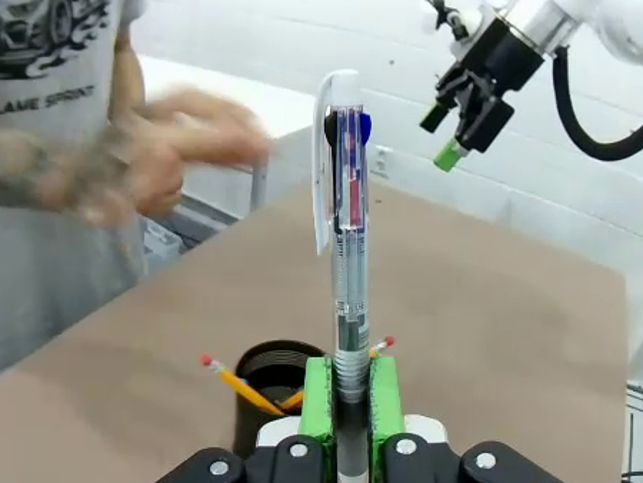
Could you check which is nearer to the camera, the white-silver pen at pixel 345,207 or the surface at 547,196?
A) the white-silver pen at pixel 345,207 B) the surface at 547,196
A
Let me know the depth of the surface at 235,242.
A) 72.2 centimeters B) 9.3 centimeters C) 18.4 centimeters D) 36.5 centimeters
A
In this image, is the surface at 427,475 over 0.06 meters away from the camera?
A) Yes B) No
A
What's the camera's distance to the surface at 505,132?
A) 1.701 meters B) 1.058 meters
A
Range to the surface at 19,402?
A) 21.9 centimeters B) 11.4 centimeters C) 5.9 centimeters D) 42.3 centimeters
D
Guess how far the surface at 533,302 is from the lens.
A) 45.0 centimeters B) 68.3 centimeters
B
